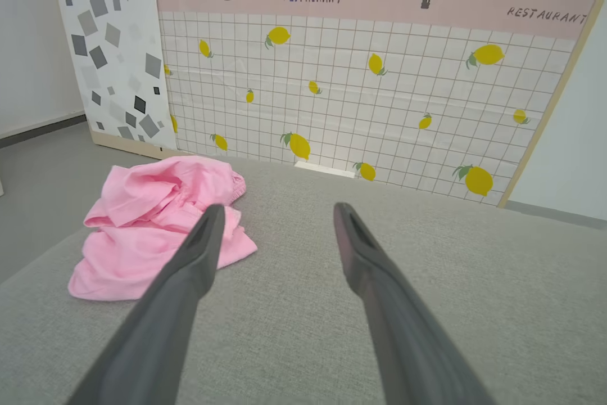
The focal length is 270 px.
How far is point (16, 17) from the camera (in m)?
1.337
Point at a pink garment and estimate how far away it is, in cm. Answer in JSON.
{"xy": [153, 203], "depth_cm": 28.5}
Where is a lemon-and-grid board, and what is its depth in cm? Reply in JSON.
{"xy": [395, 90], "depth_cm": 81.7}
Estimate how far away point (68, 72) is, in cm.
162.7
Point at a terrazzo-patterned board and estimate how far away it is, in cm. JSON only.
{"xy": [110, 26], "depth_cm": 107.5}
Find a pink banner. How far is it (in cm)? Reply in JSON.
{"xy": [552, 18], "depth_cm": 61.3}
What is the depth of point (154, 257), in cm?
27.0
